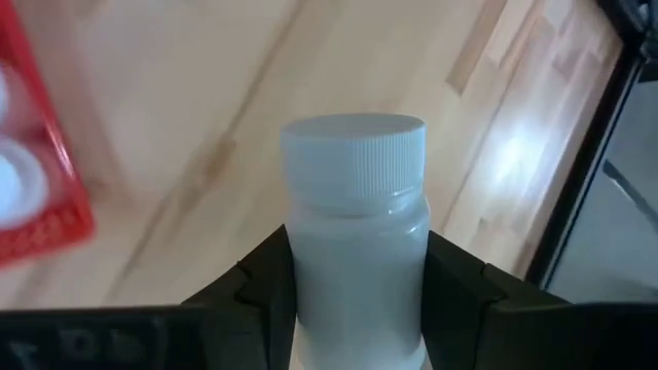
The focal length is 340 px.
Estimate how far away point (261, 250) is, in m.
0.083
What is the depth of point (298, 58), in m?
0.249
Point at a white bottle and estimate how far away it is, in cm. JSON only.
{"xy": [357, 225], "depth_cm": 7.4}
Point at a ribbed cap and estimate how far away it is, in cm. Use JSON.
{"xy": [353, 153], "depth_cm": 6.9}
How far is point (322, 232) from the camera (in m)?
0.075
